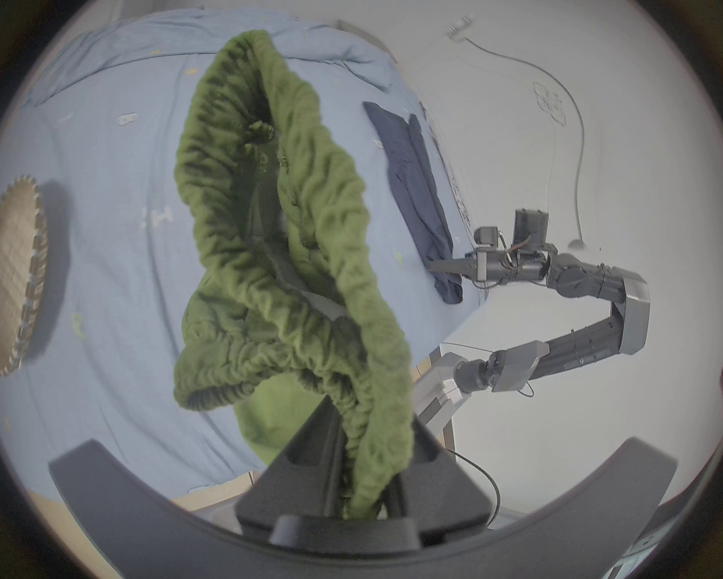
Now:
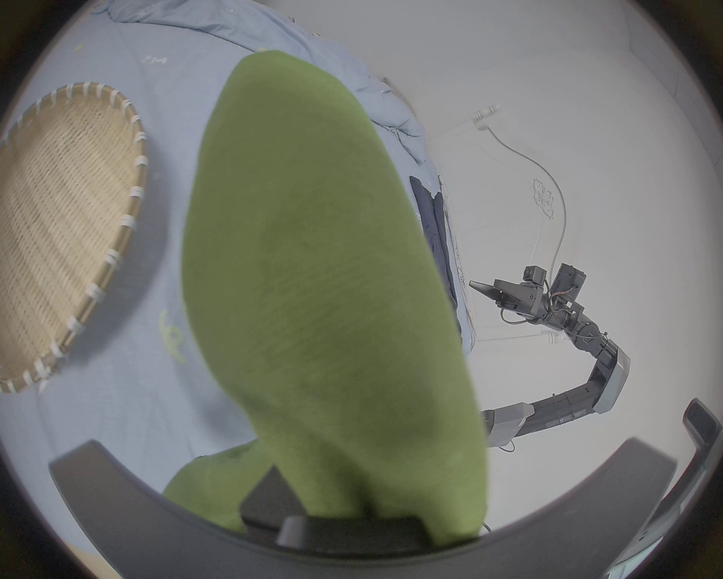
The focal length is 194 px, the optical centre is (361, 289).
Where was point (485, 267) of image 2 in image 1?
[495, 195]
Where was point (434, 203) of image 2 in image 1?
[409, 129]
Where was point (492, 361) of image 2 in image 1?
[515, 312]
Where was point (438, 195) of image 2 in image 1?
[413, 118]
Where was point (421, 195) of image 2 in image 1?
[384, 121]
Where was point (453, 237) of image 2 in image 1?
[450, 167]
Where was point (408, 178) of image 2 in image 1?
[360, 104]
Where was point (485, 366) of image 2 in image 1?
[506, 319]
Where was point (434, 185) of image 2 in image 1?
[412, 110]
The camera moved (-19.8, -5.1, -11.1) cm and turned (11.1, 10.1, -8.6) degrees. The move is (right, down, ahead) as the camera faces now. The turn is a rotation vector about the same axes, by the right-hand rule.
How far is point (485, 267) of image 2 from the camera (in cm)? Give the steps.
In image 1: (495, 195)
Lens distortion: too large to triangulate
Depth ~ 93.7 cm
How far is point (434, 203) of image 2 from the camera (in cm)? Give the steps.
In image 1: (409, 129)
Lens distortion: too large to triangulate
Depth ~ 82.8 cm
